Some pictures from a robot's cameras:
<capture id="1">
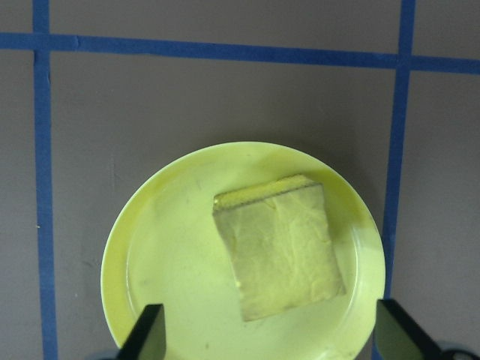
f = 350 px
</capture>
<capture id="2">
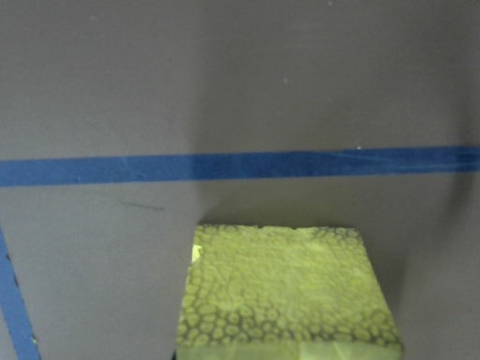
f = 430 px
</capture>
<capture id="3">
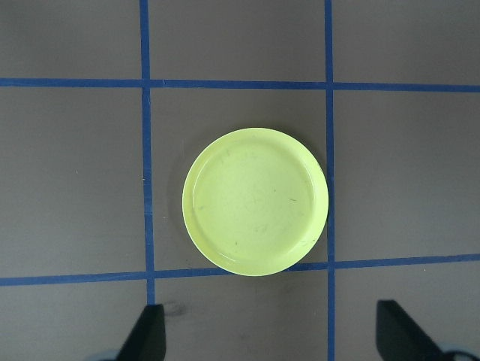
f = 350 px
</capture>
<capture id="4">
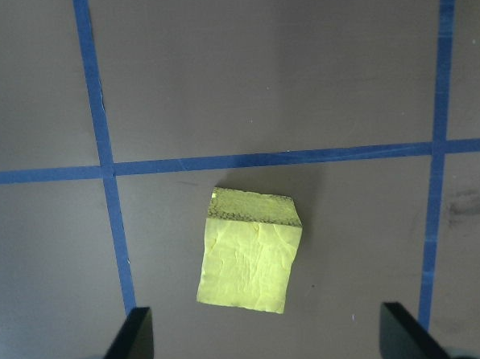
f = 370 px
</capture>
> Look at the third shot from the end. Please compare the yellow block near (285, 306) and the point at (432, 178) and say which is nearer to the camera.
yellow block near (285, 306)
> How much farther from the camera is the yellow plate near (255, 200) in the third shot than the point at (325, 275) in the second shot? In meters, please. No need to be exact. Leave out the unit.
0.31
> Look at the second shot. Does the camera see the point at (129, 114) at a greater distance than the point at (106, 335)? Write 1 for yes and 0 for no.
0
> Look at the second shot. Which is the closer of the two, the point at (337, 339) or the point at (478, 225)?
point at (337, 339)
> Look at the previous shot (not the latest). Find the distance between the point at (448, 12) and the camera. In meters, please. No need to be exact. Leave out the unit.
0.47
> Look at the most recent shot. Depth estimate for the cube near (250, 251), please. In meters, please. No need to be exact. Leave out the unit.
0.23
